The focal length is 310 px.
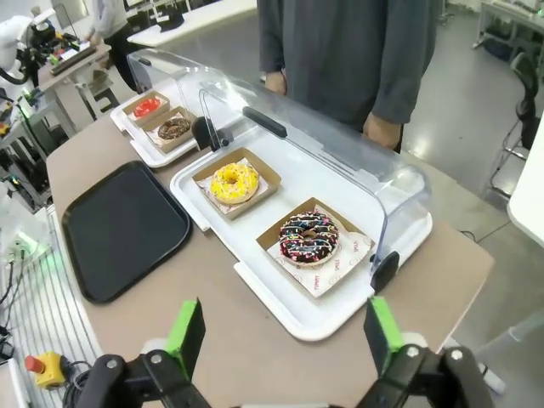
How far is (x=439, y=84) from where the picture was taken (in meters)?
2.217

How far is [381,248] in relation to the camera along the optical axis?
14.21 inches

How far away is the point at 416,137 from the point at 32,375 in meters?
2.238

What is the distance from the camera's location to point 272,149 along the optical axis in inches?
26.64

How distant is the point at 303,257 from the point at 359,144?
0.603 feet

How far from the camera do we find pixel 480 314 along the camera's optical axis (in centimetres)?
107.4

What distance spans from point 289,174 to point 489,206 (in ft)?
4.643

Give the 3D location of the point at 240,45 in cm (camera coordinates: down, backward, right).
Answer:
(-182.1, -305.8, -35.9)

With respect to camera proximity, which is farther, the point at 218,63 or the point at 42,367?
the point at 218,63

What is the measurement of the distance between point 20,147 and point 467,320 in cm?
313.5

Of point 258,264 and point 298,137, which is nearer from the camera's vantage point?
point 298,137

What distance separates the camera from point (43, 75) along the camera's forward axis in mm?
1879

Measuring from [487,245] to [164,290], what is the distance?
1.479m

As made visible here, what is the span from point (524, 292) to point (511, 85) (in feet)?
7.201

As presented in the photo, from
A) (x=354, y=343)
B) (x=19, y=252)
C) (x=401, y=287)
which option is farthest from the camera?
(x=19, y=252)

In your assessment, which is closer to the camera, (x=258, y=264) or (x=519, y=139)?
(x=258, y=264)

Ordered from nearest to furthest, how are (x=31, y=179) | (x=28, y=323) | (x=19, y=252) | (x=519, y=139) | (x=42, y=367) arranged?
(x=42, y=367)
(x=28, y=323)
(x=19, y=252)
(x=519, y=139)
(x=31, y=179)

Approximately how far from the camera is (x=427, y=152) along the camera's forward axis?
1738mm

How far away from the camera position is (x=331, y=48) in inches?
23.15

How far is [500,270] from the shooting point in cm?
116.9

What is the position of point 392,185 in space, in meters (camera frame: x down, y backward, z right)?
(-0.029, -0.342, 0.140)

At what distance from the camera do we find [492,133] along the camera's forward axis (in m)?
1.759

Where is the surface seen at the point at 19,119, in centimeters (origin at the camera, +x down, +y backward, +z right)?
(-63.2, -155.2, -175.8)
